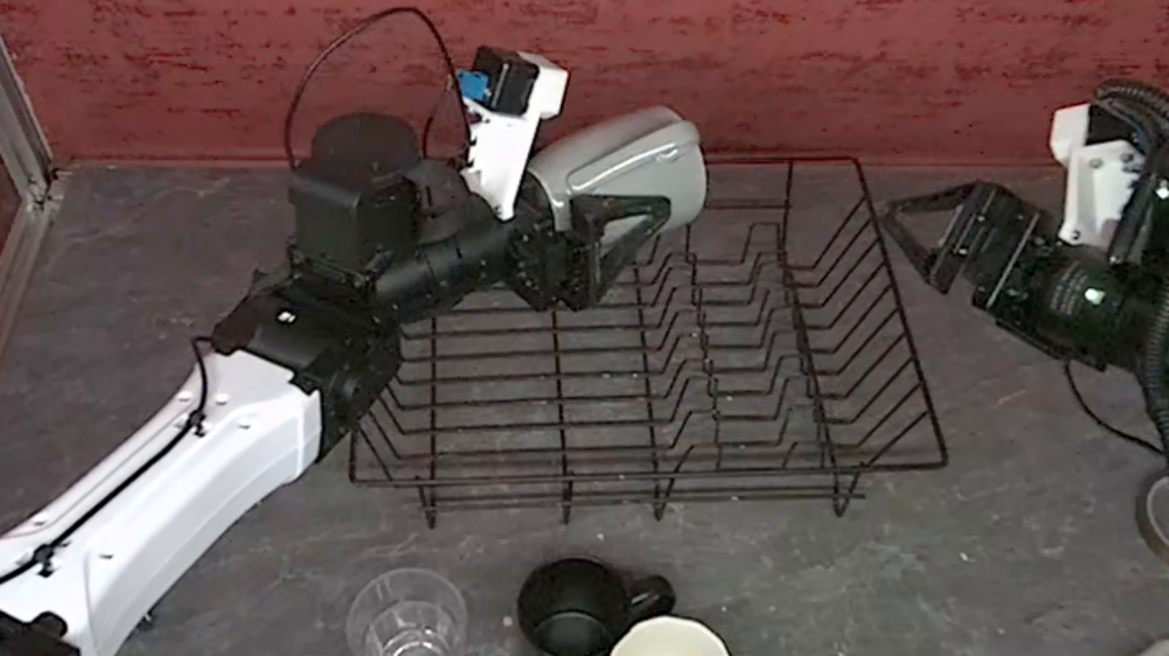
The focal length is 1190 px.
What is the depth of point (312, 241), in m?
0.62
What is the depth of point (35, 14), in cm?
112.8
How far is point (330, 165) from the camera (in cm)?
61.2
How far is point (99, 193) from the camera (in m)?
1.22
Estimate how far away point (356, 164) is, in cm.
61.1
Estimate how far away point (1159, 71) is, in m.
1.19
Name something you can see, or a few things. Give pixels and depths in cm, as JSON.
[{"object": "clear glass cup", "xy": [408, 630], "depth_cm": 91.5}]
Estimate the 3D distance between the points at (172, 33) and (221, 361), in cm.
64.8
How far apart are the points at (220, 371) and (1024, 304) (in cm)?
44.3
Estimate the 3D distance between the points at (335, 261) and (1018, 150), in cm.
89.3
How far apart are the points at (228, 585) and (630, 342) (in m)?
0.41
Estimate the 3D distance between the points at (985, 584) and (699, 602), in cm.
23.1
